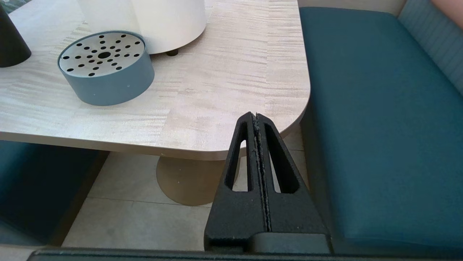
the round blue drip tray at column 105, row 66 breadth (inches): 4.4
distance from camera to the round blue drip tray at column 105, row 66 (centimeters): 31.4
